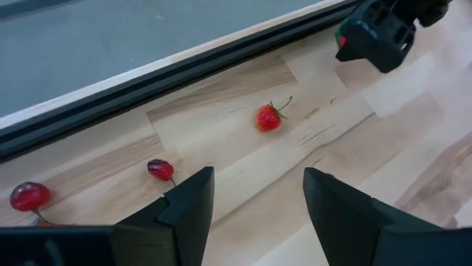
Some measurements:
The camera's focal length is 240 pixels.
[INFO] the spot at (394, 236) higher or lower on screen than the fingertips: Lower
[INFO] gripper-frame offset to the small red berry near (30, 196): Left 0.174 metres, down 0.053 metres, forward 0.062 metres
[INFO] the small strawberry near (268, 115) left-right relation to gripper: Right
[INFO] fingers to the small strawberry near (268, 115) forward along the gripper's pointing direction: 0.143 metres
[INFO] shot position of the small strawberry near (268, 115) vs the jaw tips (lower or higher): Higher
